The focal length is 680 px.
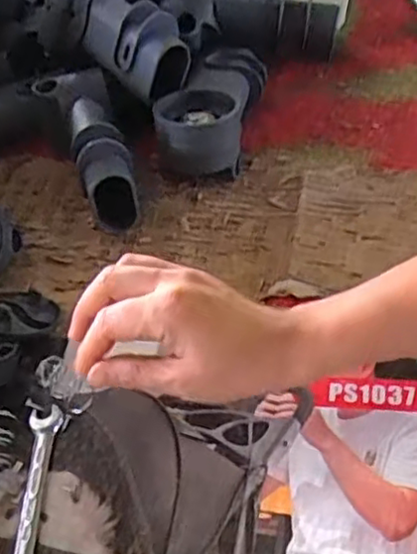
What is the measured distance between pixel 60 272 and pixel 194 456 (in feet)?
0.626

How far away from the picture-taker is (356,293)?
382 mm

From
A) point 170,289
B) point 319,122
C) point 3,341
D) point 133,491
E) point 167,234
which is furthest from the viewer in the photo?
point 319,122

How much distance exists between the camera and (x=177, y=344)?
0.359 meters

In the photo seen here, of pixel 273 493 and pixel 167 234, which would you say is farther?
pixel 167 234

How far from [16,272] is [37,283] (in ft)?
0.079

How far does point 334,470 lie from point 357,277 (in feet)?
0.495

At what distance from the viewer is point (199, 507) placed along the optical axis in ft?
1.279

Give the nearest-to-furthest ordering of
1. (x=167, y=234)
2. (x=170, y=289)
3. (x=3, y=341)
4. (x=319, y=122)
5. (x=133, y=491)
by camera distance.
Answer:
(x=170, y=289)
(x=133, y=491)
(x=3, y=341)
(x=167, y=234)
(x=319, y=122)

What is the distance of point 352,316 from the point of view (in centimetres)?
36.6

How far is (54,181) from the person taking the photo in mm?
587

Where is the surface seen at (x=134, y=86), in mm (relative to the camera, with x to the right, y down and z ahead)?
(-60, -150, 569)

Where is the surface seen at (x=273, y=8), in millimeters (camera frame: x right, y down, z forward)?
(55, -228, 629)

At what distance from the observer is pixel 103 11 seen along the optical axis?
1.951 ft

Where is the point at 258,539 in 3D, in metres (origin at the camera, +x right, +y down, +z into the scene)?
(0.029, 0.149, 0.372)

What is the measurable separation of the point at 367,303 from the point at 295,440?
0.100 metres

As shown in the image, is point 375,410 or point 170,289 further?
point 375,410

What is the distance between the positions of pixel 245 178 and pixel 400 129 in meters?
0.139

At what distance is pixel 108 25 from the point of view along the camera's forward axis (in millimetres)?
594

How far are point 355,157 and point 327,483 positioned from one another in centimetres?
28.7

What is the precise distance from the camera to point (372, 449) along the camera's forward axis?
0.400 m

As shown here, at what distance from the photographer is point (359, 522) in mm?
370

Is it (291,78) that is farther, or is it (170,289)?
(291,78)
